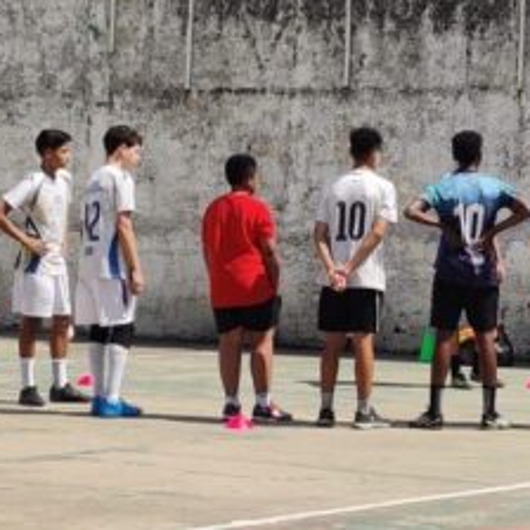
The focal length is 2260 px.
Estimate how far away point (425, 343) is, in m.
18.45
